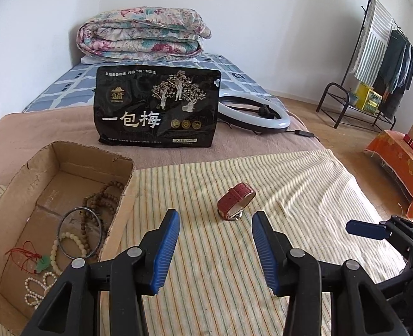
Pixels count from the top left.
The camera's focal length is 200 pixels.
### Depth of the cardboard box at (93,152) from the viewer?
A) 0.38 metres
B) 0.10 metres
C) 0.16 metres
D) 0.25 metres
D)

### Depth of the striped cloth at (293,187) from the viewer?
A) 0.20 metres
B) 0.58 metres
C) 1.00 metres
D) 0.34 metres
D)

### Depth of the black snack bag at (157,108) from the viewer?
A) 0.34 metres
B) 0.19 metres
A)

